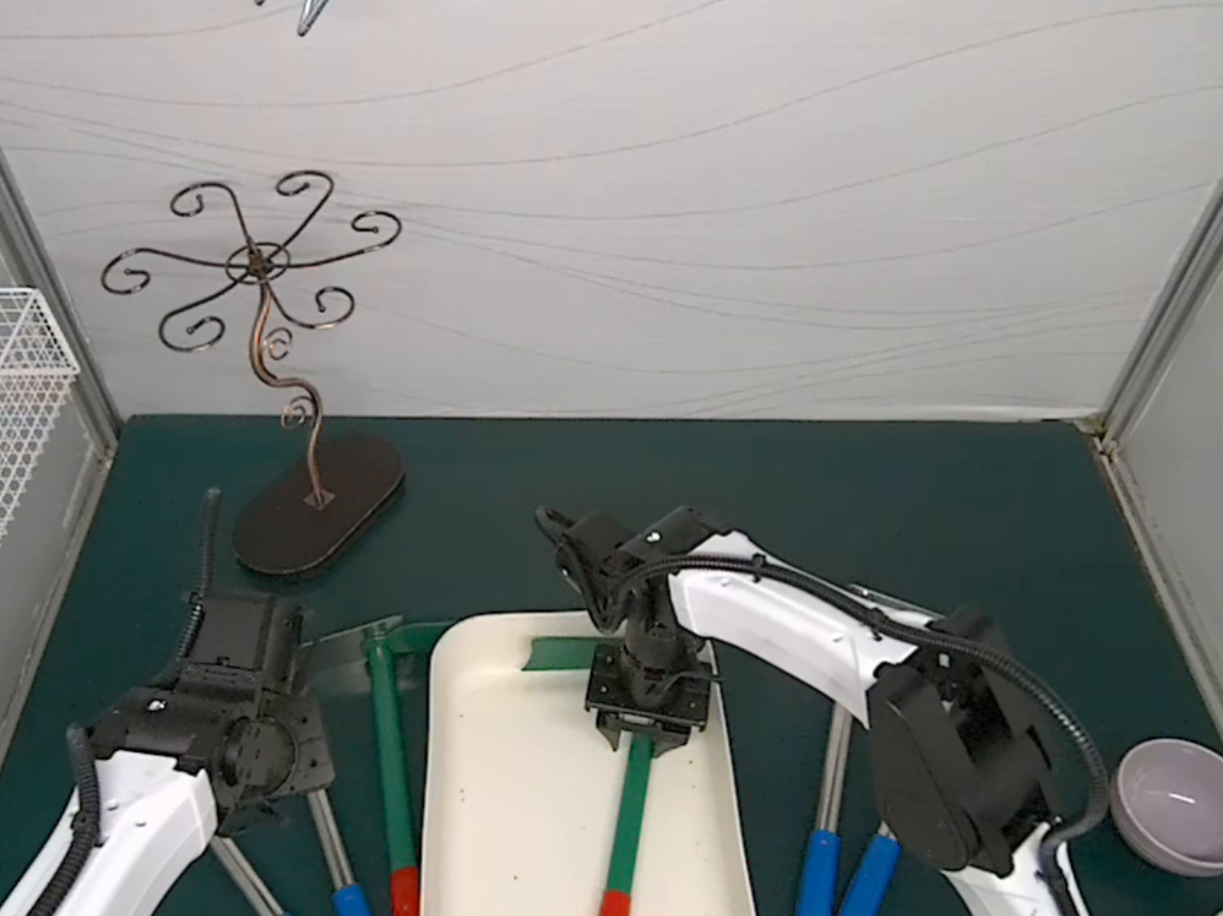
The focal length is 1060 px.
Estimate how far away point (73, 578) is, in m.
1.099
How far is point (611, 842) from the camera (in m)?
0.904
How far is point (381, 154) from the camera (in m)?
1.005
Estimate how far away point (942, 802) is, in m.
0.577
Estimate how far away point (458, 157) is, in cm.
100.2
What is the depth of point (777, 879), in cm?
89.6
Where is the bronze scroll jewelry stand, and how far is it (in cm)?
(307, 508), 114.1 cm
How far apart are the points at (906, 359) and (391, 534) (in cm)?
61.6
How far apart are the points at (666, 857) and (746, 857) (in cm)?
9.6
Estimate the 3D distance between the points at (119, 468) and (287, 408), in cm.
28.6
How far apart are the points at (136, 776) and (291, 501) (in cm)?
62.7
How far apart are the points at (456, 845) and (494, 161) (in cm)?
63.5
